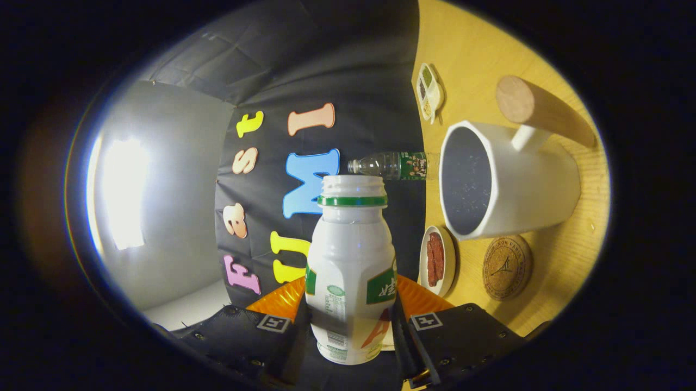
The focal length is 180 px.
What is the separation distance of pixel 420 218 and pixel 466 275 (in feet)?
1.689

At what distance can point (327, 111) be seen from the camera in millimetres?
829

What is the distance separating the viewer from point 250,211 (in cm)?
93.6

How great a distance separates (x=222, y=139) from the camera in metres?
1.087

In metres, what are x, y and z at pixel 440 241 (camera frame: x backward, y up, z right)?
(-0.309, -0.088, 0.169)

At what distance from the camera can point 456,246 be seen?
0.285 meters

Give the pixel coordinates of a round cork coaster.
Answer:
(507,267)

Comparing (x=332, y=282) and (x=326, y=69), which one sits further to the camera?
(x=326, y=69)

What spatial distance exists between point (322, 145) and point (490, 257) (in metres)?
0.849

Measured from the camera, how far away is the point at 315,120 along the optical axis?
844mm

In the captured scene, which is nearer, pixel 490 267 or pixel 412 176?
pixel 490 267

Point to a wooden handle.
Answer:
(544, 111)

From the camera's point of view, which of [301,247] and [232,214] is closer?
[301,247]

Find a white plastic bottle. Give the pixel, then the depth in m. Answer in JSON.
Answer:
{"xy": [350, 271], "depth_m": 0.080}

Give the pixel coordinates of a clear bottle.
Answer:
(389, 165)

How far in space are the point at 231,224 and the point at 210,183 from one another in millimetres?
498

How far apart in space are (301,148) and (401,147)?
497 millimetres

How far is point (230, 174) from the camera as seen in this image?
3.277 ft

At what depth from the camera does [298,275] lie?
834mm

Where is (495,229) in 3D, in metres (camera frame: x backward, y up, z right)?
(-0.063, -0.015, 0.067)

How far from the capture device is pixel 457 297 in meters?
0.230

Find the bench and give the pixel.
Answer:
(473, 49)

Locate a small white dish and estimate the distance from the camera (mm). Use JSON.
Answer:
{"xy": [428, 91], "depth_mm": 335}
